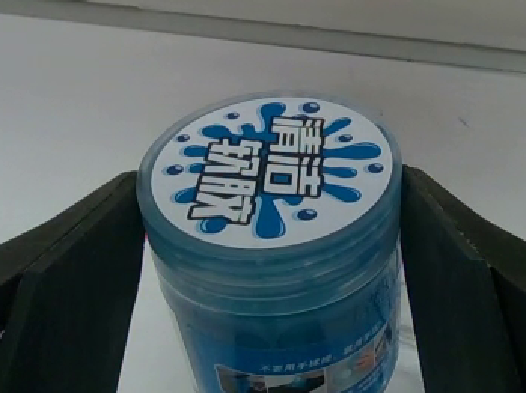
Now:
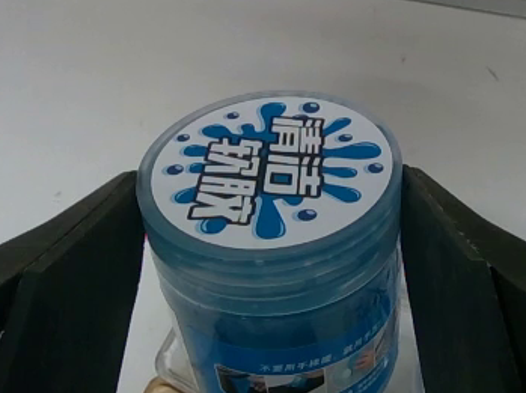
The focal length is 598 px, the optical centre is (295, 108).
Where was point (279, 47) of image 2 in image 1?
hidden
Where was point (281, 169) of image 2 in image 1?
moved
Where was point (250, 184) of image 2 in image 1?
moved
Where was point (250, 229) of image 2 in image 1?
moved
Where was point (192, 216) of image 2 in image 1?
moved
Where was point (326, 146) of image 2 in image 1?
moved
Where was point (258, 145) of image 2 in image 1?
moved
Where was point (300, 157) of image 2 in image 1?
moved
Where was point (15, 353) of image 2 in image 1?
on the gripper
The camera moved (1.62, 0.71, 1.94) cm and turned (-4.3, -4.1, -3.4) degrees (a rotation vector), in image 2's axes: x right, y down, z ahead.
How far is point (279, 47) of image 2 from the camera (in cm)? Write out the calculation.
In image 1: hidden, so can't triangulate
Depth ≈ 33.5 cm
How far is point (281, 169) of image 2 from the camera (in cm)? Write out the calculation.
In image 1: it moved, so can't triangulate
Depth ≈ 14.0 cm
